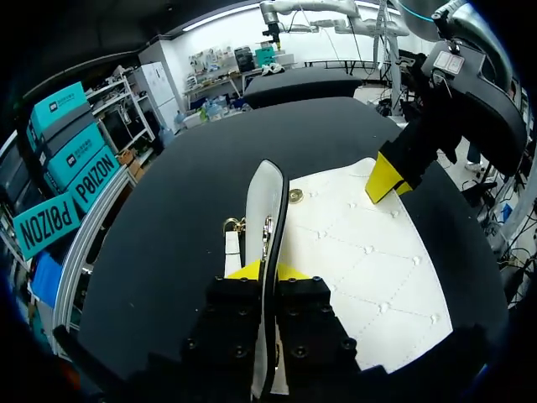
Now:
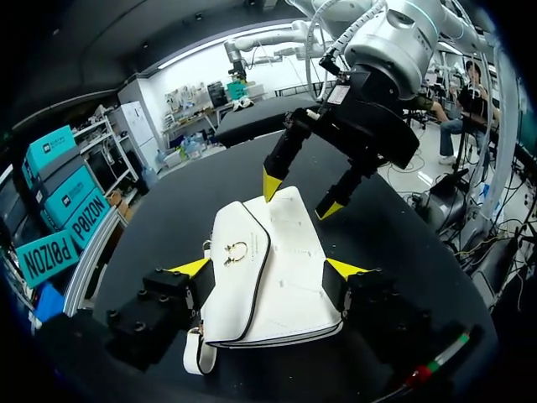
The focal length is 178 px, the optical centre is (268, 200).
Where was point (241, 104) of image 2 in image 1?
[271, 69]
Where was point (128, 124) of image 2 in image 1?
[148, 84]
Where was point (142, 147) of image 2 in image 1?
[161, 107]
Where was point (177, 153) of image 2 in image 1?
[198, 114]
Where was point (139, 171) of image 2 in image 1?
[156, 131]
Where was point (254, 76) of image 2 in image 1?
[286, 45]
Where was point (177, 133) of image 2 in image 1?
[199, 95]
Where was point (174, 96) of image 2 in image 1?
[198, 59]
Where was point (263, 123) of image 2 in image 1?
[294, 89]
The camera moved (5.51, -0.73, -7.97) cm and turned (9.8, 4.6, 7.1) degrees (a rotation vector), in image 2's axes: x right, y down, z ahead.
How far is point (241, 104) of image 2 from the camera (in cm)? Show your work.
Match in image 1: (271, 69)
Lens distortion: too large to triangulate
Depth by eye: about 191.5 cm
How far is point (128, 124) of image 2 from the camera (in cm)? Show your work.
Match in image 1: (148, 84)
Lens distortion: too large to triangulate
Depth by eye: about 295.2 cm
